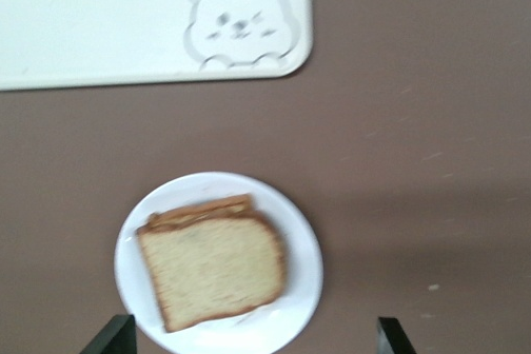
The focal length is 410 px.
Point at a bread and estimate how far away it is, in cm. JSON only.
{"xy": [213, 253], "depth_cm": 41.2}
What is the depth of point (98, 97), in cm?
45.1
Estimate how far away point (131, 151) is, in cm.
46.1
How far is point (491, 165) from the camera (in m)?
0.439
